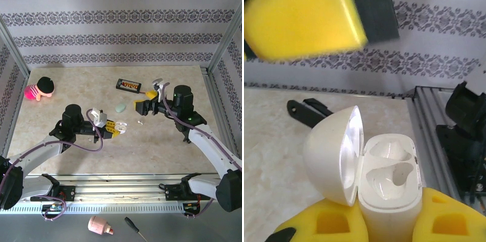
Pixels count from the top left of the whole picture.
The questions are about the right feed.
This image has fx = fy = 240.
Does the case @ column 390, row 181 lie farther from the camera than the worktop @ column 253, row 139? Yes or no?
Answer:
No
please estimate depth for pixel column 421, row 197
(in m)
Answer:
Around 0.072 m
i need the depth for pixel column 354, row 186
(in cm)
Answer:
Around 7.4 cm
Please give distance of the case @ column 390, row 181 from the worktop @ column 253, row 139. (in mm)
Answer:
Around 473 mm
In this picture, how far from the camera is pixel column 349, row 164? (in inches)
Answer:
Around 2.9 in
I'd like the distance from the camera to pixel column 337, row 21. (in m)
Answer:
Around 0.082 m
